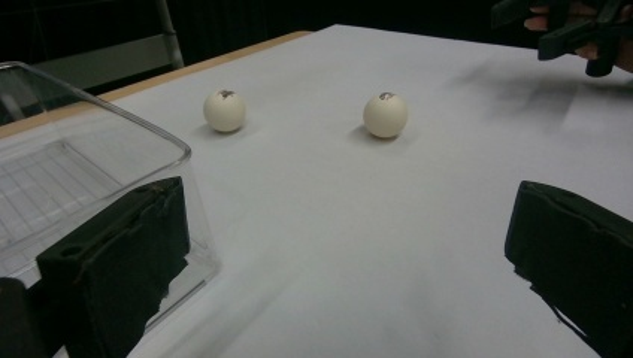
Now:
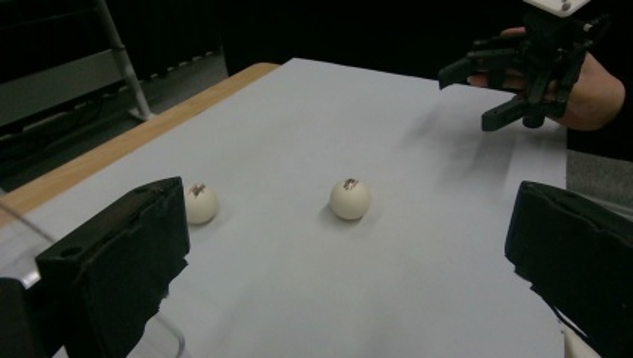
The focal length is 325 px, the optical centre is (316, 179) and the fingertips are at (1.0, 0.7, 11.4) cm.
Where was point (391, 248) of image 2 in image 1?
[427, 164]
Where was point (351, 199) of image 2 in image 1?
[386, 113]
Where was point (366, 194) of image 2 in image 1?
[403, 110]
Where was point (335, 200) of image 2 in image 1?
[368, 115]
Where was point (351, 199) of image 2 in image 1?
[386, 112]
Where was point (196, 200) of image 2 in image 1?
[224, 102]
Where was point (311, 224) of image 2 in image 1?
[340, 140]
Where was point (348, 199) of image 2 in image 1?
[383, 112]
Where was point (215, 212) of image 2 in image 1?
[242, 125]
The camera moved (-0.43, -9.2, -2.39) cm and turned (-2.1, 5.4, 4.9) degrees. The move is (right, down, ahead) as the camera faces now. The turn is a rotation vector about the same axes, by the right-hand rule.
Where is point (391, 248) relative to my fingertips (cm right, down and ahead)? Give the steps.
In image 1: (427, 164)
Lens distortion: small
Without the rotation = (427, 164) rotated by (2.1, -5.4, -4.9) degrees = (392, 145)
Shift in y = 145 − 248 = -103 px
Pixels from centre = 145 − 179 = -34 px
Depth = (focal length × move down − pixels from centre × move ahead) ÷ shift = (325 × (-9.2) − (-34) × (-2.39)) ÷ (-103) = (-2990 − 81.26) ÷ (-103) = -3071.26 ÷ (-103) = 29.8 cm
Right of the camera = (x − centre x) × depth ÷ focal length = (391 − 316) × 29.8 ÷ 325 = 6.9 cm
Down from the camera = (y − centre y) × depth ÷ focal length = (248 − 179) × 29.8 ÷ 325 = 6.3 cm
Offset = (right, down, depth) − fingertips = (6.9, 6.3, 29.8) − (1.0, 0.7, 11.4) = (5.9, 5.6, 18.4) cm
Would closing now pinch that exact spot? no
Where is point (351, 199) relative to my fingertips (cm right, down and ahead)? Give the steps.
In image 1: (386, 113)
Lens distortion: small
Without the rotation = (386, 113) rotated by (2.1, -5.4, -4.9) degrees = (349, 97)
Shift in y = 97 − 199 = -102 px
Pixels from centre = 97 − 179 = -82 px
Depth = (focal length × move down − pixels from centre × move ahead) ÷ shift = (325 × (-9.2) − (-82) × (-2.39)) ÷ (-102) = (-2990 − 195.98) ÷ (-102) = -3185.98 ÷ (-102) = 31.2 cm
Right of the camera = (x − centre x) × depth ÷ focal length = (351 − 316) × 31.2 ÷ 325 = 3.4 cm
Down from the camera = (y − centre y) × depth ÷ focal length = (199 − 179) × 31.2 ÷ 325 = 1.9 cm
Offset = (right, down, depth) − fingertips = (3.4, 1.9, 31.2) − (1.0, 0.7, 11.4) = (2.4, 1.2, 19.8) cm
Would closing now pinch that exact spot? no
